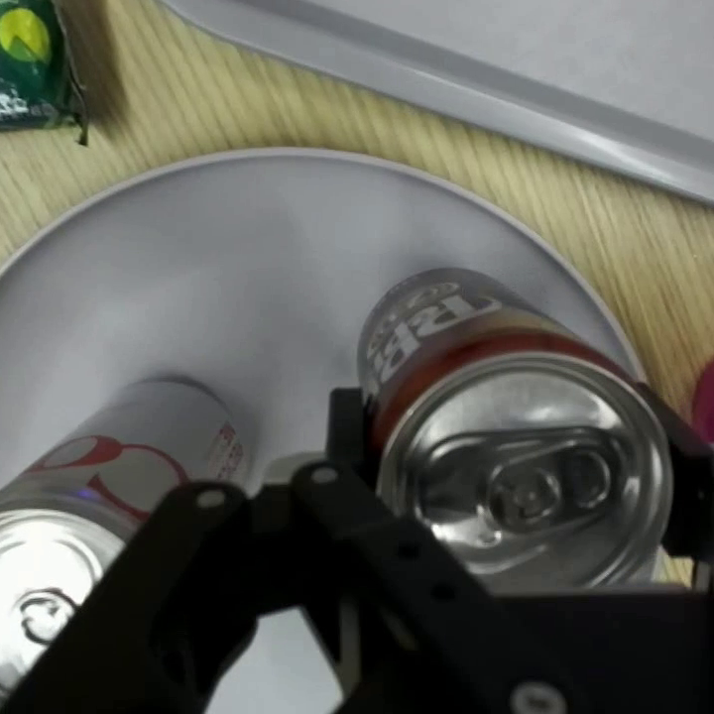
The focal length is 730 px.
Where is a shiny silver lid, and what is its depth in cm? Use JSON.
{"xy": [525, 459], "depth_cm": 13.3}
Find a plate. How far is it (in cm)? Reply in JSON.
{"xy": [207, 279], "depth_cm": 24.8}
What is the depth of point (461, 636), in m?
0.080
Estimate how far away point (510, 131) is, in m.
0.221
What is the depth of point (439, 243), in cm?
24.0
